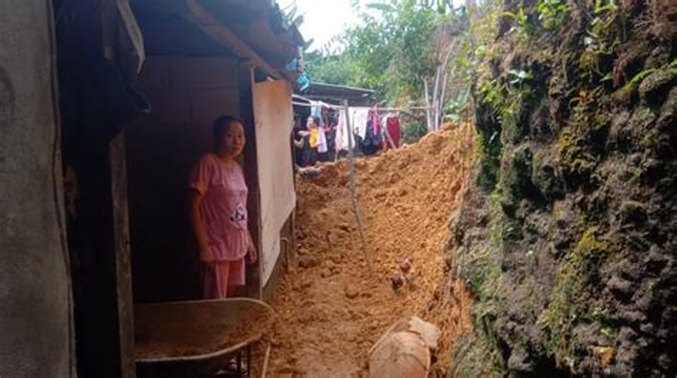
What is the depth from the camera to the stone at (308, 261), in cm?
761.1
